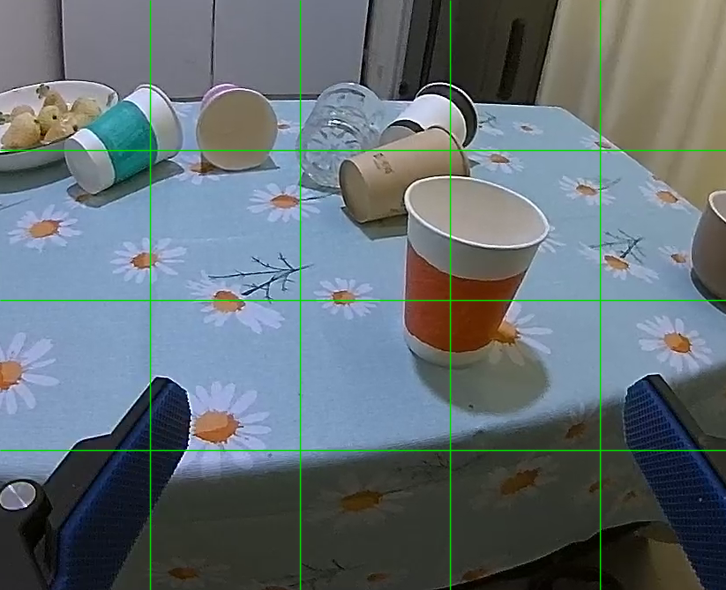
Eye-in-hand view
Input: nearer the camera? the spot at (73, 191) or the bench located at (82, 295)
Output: bench located at (82, 295)
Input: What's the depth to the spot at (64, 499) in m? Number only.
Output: 0.07
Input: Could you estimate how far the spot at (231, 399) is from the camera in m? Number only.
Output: 0.28
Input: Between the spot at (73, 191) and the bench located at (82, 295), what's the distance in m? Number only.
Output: 0.15
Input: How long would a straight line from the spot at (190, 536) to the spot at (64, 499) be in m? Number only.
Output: 0.23
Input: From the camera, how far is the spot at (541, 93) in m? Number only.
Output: 1.35
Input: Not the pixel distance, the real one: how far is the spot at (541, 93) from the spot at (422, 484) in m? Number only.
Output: 1.32
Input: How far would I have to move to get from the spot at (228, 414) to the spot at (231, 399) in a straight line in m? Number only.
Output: 0.01
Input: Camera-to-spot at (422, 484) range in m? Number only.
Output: 0.29
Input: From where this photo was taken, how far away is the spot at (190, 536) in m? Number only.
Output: 0.27
